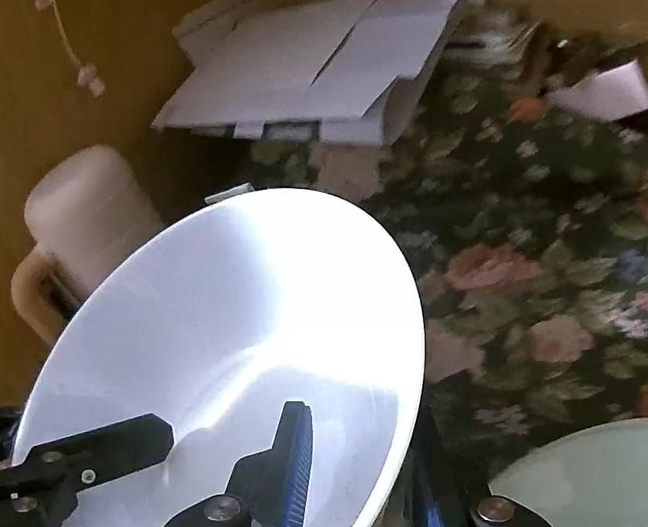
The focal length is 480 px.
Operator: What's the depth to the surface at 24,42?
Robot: 25.7 centimeters
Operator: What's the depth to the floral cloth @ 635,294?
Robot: 23.8 centimeters
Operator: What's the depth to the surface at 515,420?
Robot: 21.0 centimeters
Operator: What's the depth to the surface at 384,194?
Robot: 32.9 centimeters
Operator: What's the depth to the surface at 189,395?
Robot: 16.7 centimeters
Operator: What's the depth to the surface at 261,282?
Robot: 16.7 centimeters
